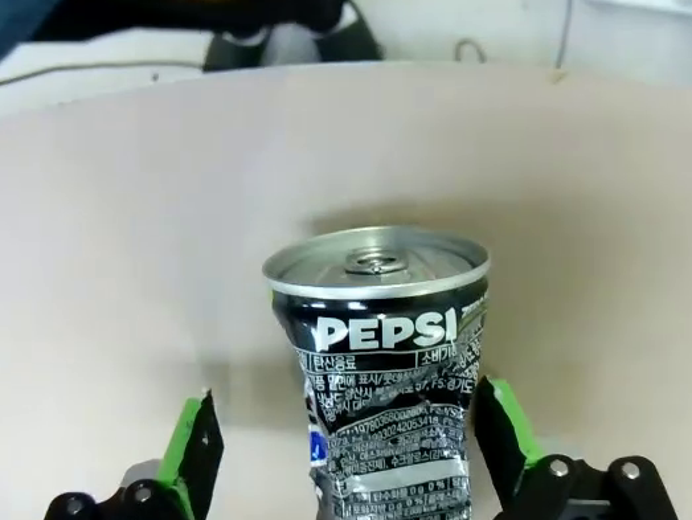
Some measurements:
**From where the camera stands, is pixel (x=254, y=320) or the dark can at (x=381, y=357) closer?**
dark can at (x=381, y=357)

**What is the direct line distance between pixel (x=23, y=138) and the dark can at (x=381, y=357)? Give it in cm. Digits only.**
14.3

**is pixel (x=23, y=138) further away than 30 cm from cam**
No

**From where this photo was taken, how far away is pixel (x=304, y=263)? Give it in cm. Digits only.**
10.7

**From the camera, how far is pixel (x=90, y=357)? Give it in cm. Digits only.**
16.1

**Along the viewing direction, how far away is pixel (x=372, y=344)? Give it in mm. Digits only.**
99

